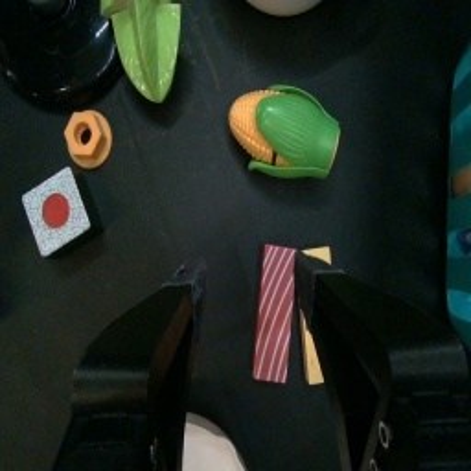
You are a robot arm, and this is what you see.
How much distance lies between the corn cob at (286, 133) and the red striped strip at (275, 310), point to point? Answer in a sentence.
A straight line from the corn cob to the red striped strip would be 95 millimetres long.

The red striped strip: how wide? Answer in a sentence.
Measured across, the red striped strip comes to 25 millimetres.

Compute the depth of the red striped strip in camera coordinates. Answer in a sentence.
Judging by eye, the red striped strip is 213 millimetres from the camera.

